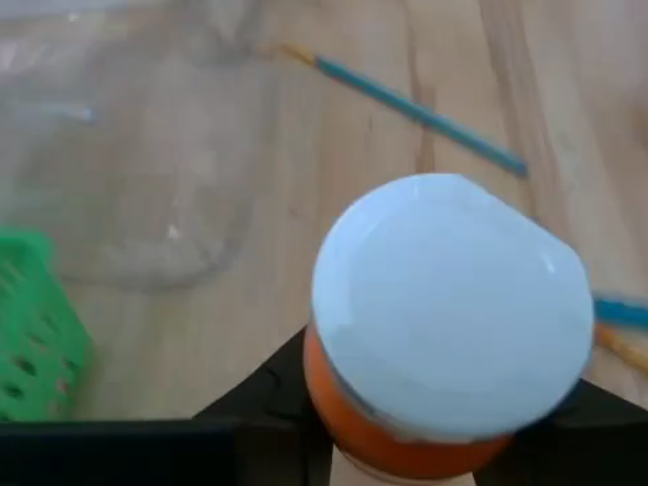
The breadth of the white cap is about 4 centimetres.
